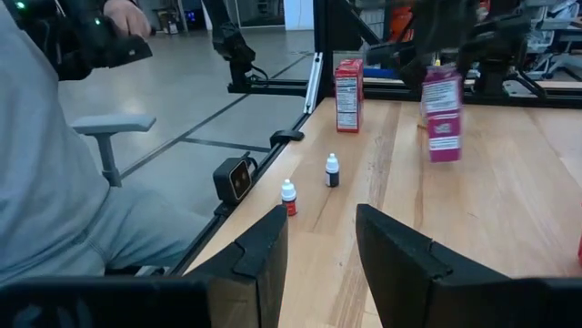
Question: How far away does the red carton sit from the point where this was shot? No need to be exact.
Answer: The red carton sits about 52 centimeters away.

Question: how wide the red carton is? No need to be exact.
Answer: 5 centimeters

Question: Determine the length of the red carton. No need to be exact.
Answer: It's 13 centimeters long.

